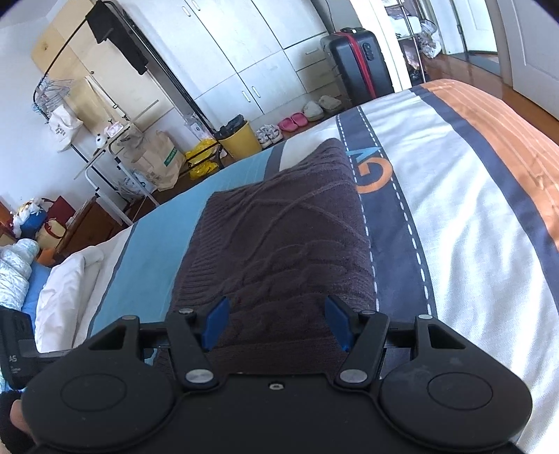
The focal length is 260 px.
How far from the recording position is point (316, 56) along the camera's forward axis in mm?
1483

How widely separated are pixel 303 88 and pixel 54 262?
192.1cm

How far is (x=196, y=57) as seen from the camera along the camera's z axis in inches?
52.94

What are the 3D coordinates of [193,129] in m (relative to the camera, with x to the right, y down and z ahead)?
(-0.634, -0.876, 1.766)

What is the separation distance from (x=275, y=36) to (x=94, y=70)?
4.565 ft

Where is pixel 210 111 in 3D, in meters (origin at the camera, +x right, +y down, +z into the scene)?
(-0.472, -0.944, 1.642)

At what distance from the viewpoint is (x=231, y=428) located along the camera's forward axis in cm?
4.5

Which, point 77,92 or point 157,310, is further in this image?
point 77,92

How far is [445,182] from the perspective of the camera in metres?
0.266

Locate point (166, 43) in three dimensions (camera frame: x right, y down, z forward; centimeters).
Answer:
(-72.7, -132.8, 121.9)

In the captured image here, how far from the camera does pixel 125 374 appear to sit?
0.053m

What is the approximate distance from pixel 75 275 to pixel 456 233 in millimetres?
810

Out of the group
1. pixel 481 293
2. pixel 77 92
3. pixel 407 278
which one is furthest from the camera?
pixel 77 92

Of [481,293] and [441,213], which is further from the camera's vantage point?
[441,213]

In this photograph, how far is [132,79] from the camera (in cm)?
143.7

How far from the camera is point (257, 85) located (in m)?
1.575

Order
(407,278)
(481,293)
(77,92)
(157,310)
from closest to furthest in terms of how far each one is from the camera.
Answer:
1. (481,293)
2. (407,278)
3. (157,310)
4. (77,92)

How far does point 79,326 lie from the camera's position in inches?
19.53

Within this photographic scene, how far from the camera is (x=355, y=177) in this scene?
0.353 m

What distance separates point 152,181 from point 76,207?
2.116 ft

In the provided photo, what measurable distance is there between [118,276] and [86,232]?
870 millimetres

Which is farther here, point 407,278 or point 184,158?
point 184,158

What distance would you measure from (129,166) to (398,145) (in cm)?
173.3
